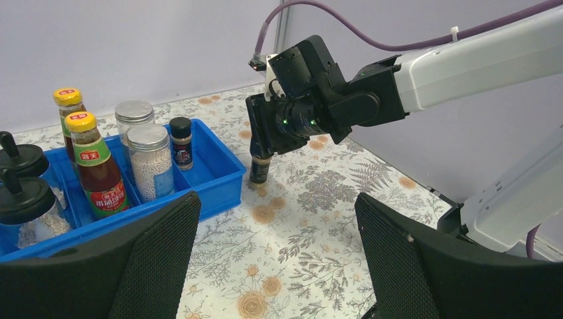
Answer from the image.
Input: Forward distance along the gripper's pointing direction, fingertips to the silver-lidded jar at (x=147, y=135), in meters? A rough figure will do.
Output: Roughly 0.22 m
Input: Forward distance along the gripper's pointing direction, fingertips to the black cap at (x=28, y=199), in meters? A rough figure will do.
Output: Roughly 0.11 m
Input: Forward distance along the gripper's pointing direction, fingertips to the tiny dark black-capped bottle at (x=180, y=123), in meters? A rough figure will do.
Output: Roughly 0.32 m
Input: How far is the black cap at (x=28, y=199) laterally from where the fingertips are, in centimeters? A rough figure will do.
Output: 31 cm left
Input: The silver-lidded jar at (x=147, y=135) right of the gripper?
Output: No
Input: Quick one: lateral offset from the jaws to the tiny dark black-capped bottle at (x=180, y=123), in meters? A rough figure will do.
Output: 0.19 m left
